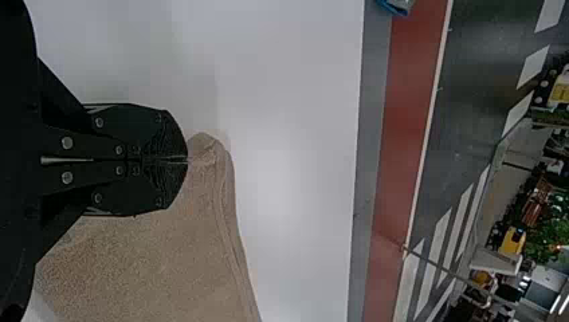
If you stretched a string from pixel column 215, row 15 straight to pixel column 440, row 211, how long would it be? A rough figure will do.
4.5 metres
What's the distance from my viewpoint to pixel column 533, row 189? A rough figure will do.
8.8 metres
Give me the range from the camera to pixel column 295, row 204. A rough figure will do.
0.4 metres
